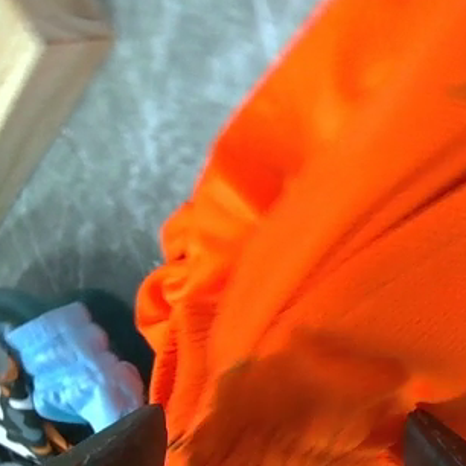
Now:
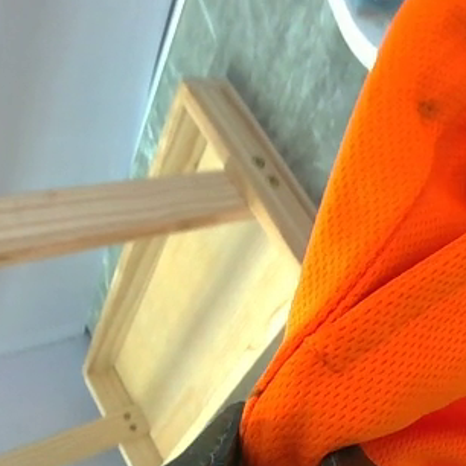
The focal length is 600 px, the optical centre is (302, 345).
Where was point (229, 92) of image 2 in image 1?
out of view
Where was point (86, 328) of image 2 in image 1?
out of view
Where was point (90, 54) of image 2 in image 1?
out of view
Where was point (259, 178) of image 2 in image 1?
out of view
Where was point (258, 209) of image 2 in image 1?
out of view
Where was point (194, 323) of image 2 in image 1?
out of view
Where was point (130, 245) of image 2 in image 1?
out of view
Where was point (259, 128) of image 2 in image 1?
out of view
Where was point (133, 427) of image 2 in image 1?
out of view
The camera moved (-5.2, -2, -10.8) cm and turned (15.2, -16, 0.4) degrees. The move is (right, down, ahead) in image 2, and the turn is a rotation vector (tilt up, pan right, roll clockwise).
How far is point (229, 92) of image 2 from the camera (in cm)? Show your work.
Match in image 1: out of view, so can't triangulate
Depth by eye: about 55.6 cm
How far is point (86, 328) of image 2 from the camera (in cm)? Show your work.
Match in image 1: out of view, so can't triangulate
Depth by eye: about 107.2 cm
